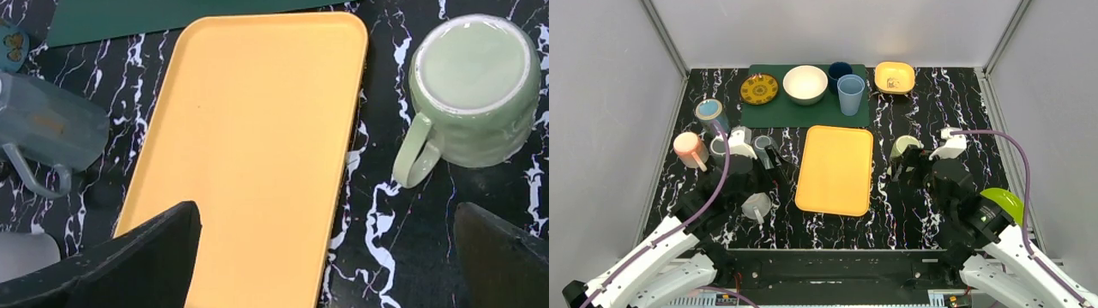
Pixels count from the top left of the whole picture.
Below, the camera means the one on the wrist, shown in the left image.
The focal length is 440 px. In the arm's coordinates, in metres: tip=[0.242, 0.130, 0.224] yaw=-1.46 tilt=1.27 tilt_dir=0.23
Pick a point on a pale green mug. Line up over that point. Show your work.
Pale green mug: pixel (475, 91)
Going straight down, the gripper lands at: (429, 276)
Offset right in the picture ~ 0.052 m
Offset up in the picture ~ 0.100 m
Picture right, in the arm's axes = (cos(yaw), sin(yaw)) = (cos(-1.46), sin(-1.46)) = (0.111, -0.994)
Picture up, in the arm's axes = (-sin(yaw), cos(yaw)) = (0.994, 0.111)
Move = offset right * picture right + offset up * picture up = 0.052 * (0.111, -0.994) + 0.100 * (0.994, 0.111) = (0.105, -0.041) m
Goal = tip + move = (0.242, 0.130) + (0.105, -0.041) = (0.347, 0.089) m
Distance to move = sqrt(0.105**2 + (-0.041)**2) = 0.113 m
Lined up to begin with (within 0.02 m)? 0.113 >= 0.02, so no
